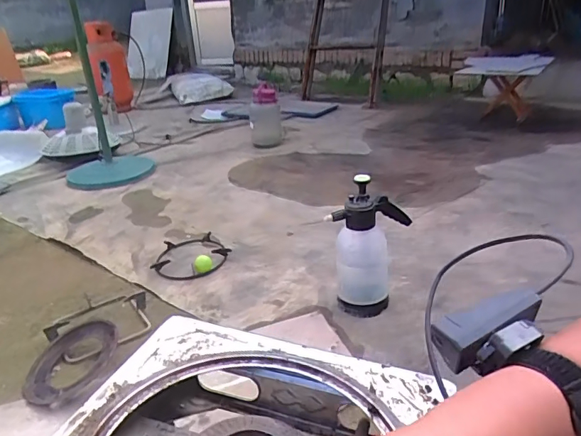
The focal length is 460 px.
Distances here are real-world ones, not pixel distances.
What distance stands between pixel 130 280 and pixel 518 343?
1.256 meters

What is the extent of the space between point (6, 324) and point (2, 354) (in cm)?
12.5

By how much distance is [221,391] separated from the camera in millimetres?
487

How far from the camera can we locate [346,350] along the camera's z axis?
1.018 metres

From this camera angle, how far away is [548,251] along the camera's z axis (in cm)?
126.2

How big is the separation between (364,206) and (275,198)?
795 millimetres

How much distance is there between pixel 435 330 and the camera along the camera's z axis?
1.000 ft

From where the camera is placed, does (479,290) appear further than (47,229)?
No

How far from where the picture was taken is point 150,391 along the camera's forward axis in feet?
1.277

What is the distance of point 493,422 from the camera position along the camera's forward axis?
0.244 m

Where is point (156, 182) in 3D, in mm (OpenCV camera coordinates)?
(-597, -160, 2070)

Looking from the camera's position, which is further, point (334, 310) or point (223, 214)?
point (223, 214)

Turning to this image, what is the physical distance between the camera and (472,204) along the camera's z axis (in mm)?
1547

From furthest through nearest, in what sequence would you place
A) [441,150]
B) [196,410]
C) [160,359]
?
[441,150] > [196,410] > [160,359]

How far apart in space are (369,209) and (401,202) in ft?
1.822

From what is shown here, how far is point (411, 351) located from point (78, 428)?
773 millimetres

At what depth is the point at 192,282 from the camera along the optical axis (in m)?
1.332

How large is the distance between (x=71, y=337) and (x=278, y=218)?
0.806m

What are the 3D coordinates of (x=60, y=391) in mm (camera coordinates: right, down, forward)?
(-483, 364, 973)

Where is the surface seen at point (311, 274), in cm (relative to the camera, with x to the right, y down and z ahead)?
(5.8, 15.6, 128.2)

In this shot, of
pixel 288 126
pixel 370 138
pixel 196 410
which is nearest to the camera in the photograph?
pixel 196 410

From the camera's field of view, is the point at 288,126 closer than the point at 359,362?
No

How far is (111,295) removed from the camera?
1338 mm
